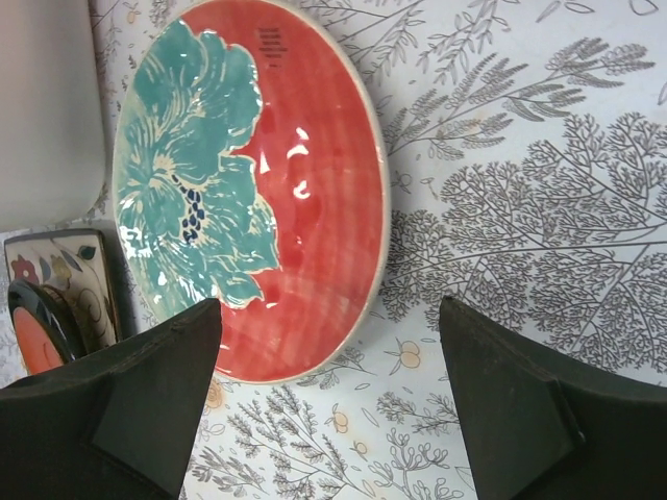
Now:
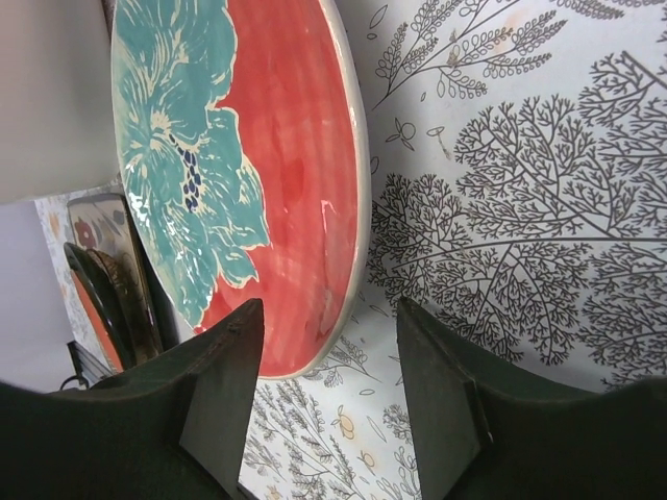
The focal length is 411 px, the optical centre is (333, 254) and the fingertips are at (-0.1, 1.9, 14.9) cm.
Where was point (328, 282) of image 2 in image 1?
[345, 295]
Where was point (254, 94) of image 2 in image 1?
[275, 147]
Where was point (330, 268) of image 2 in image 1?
[347, 283]
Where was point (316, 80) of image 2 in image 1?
[342, 140]
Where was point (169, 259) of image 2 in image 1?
[160, 288]
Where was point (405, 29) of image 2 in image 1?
[405, 112]
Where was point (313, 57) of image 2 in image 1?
[341, 124]
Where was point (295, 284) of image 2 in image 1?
[306, 299]
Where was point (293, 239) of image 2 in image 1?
[305, 261]
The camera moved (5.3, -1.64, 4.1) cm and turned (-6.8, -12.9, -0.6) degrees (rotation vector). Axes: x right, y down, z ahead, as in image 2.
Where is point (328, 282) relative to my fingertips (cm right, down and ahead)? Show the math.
Match in image 1: (345, 295)
Lens distortion: small
With the camera's turn undone = (345, 295) rotated by (6.8, 12.9, 0.6) degrees = (439, 247)
Disparity in x = 439 − 328 = 111 px
Pixels from centre = 439 − 333 = 106 px
Depth = (focal length × move right − pixels from centre × move ahead) ÷ disparity = (411 × 5.3 − 106 × 4.1) ÷ 111 = (2178.3 − 434.6) ÷ 111 = 1743.7 ÷ 111 = 15.7 cm
Right of the camera = (x − centre x) × depth ÷ focal length = (328 − 333) × 15.7 ÷ 411 = -0.2 cm
Down from the camera = (y − centre y) × depth ÷ focal length = (282 − 254) × 15.7 ÷ 411 = 1.1 cm
From the fingertips = (right, down, depth) − fingertips = (-0.2, 1.1, 15.7) − (-0.1, 1.9, 14.9) = (-0.1, -0.8, 0.8) cm
If I closed now, would that point be between the fingertips? maybe
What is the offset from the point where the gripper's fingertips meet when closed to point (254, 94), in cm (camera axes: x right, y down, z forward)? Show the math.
Match in image 1: (275, 147)
Lens distortion: small
With the camera's turn undone = (275, 147) rotated by (6.8, 12.9, 0.6) degrees = (369, 94)
Disparity in x = 369 − 254 = 115 px
Pixels from centre = 369 − 333 = 36 px
Depth = (focal length × move right − pixels from centre × move ahead) ÷ disparity = (411 × 5.3 − 36 × 4.1) ÷ 115 = (2178.3 − 147.6) ÷ 115 = 2030.7 ÷ 115 = 17.7 cm
Right of the camera = (x − centre x) × depth ÷ focal length = (254 − 333) × 17.7 ÷ 411 = -3.4 cm
Down from the camera = (y − centre y) × depth ÷ focal length = (94 − 254) × 17.7 ÷ 411 = -6.9 cm
From the fingertips = (right, down, depth) − fingertips = (-3.4, -6.9, 17.7) − (-0.1, 1.9, 14.9) = (-3.3, -8.8, 2.8) cm
If I closed now, would that point be between the fingertips? no
